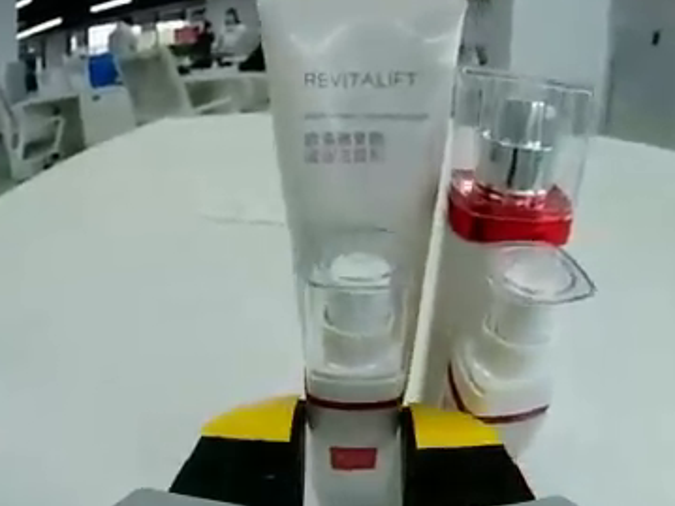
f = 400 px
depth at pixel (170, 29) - 169.0in.
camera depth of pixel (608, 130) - 102.8in.
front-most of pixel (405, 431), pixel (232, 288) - Pixel (405, 431).
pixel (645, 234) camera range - 14.2in.
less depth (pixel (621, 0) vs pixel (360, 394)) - Pixel (360, 394).
